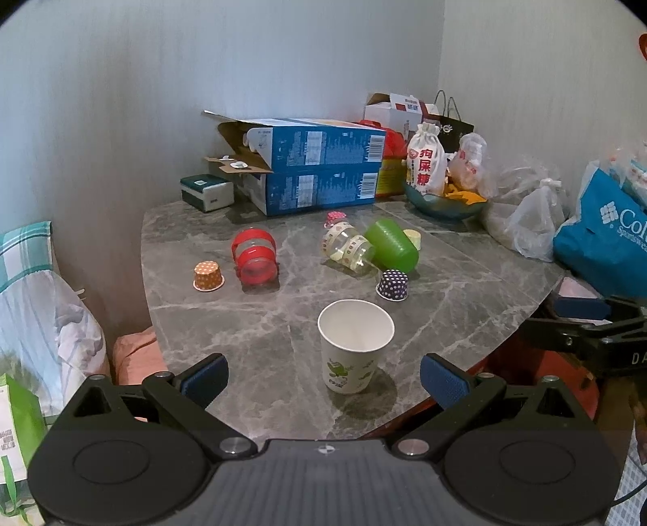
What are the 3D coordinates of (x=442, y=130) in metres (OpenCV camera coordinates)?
(0.452, -0.592, 0.962)

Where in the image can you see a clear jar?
[348, 247]

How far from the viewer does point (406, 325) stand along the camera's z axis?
0.402 metres

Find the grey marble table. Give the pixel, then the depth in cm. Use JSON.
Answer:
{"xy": [465, 295], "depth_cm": 46.9}

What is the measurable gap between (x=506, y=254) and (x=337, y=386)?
566 millimetres

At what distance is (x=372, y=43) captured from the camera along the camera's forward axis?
77.2cm

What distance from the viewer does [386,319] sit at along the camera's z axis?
11.38 inches

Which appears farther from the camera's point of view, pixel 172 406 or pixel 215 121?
pixel 215 121

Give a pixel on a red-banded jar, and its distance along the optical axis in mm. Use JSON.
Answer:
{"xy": [255, 259], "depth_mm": 416}

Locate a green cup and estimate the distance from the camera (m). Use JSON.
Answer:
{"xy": [391, 245], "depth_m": 0.480}

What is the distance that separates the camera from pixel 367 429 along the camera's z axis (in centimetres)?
27.0

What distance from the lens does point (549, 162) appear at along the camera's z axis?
0.741 meters

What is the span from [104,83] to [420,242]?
2.811 ft

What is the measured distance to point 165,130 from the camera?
0.626 metres

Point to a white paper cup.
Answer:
(353, 350)

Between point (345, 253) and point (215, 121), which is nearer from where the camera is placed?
point (345, 253)

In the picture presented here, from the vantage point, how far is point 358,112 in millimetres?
909

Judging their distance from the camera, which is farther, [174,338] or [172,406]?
[174,338]

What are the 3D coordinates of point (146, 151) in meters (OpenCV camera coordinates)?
(-0.455, -0.354, 0.626)

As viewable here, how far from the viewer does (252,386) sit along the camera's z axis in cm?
30.3

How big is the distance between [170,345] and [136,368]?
47.1cm

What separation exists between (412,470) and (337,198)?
727 millimetres
